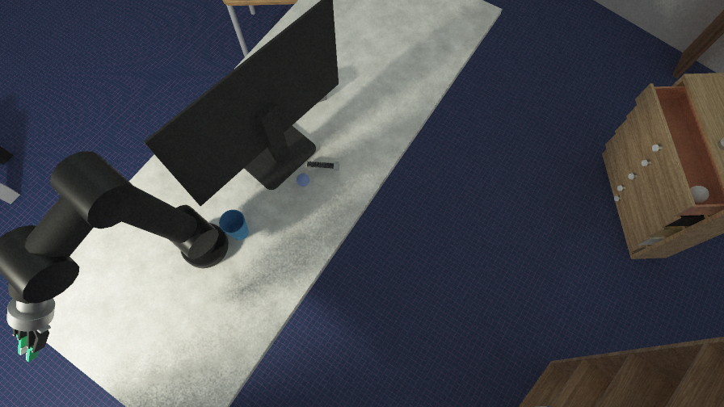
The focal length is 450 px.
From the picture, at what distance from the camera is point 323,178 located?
4.796 feet

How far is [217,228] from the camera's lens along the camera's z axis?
1.359m

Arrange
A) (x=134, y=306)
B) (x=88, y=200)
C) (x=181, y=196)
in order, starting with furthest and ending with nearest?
(x=181, y=196) → (x=134, y=306) → (x=88, y=200)

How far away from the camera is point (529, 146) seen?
234.4 cm

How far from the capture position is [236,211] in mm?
1319

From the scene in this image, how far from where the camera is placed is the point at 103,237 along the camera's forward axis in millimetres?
1383

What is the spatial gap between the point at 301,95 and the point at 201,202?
0.436 meters

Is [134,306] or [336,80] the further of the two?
[336,80]

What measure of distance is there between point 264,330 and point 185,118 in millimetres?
626

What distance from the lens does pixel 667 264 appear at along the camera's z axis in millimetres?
2104

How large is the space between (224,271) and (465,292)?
1153 mm

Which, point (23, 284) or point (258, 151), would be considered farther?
point (258, 151)

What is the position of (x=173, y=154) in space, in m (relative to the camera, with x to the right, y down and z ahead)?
(-0.455, -0.118, 1.076)

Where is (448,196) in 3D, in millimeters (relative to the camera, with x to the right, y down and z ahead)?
(430, -34, 2233)

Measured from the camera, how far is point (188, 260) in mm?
1320

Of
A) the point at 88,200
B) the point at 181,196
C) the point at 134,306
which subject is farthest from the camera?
the point at 181,196

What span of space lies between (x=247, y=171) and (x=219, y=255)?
299 millimetres

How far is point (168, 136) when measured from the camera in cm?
102.4

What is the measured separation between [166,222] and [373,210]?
126.5 cm

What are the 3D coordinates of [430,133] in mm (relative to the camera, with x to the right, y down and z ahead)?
(363, -371, 2372)

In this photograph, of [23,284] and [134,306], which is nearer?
[23,284]

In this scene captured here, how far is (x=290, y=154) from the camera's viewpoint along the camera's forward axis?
1484 millimetres

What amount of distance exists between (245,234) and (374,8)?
1022 mm
